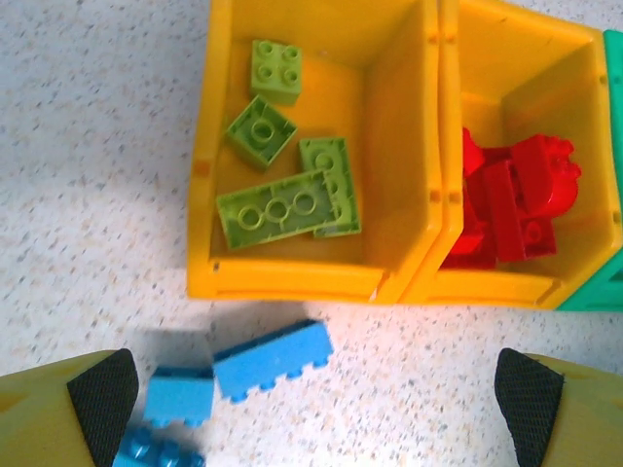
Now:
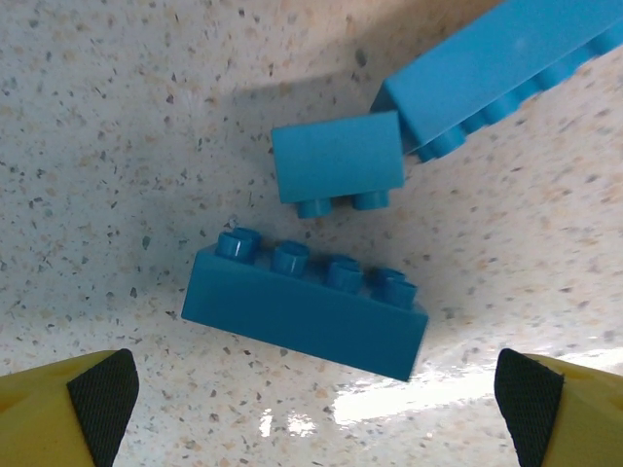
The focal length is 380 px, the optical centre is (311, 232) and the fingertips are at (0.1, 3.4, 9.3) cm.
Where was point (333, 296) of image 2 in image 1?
out of view
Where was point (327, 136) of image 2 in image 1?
[177, 388]
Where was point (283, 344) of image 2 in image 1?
out of view
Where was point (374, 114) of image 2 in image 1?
[203, 378]
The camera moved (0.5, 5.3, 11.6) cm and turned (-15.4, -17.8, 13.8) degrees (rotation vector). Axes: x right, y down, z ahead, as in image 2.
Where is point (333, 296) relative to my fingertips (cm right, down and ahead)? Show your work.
In image 1: out of view, so can't triangulate
Estimated depth ≈ 9.8 cm
Right of the camera = (x - centre x) × depth / focal length = (333 - 311) × 9.8 / 380 = 0.6 cm
Down from the camera = (y - centre y) × depth / focal length = (296 - 232) × 9.8 / 380 = 1.7 cm
From the fingertips = (right, down, depth) - fingertips = (0.6, 1.7, 9.8) - (0.1, 3.4, 9.3) = (0.5, -1.7, 0.5) cm
Is that point where the fingertips would close? maybe
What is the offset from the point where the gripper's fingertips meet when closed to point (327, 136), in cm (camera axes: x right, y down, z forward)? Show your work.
In image 1: (177, 388)
Lens distortion: small
Without the rotation = (177, 388) rotated by (15.4, 17.8, -13.8) degrees = (329, 285)
Parallax in y = 285 - 136 = 149 px
Pixels from centre = 285 - 232 = 53 px
Depth = (focal length × move down - pixels from centre × move ahead) / parallax = (380 × 5.3 - 53 × 11.6) / 149 = (2014 - 614.8) / 149 = 1399.2 / 149 = 9.4 cm
Right of the camera = (x - centre x) × depth / focal length = (327 - 311) × 9.4 / 380 = 0.4 cm
Down from the camera = (y - centre y) × depth / focal length = (136 - 232) × 9.4 / 380 = -2.4 cm
From the fingertips = (right, down, depth) - fingertips = (0.4, -2.4, 9.4) - (0.1, 3.4, 9.3) = (0.3, -5.8, 0.1) cm
Is that point where the fingertips would close? no
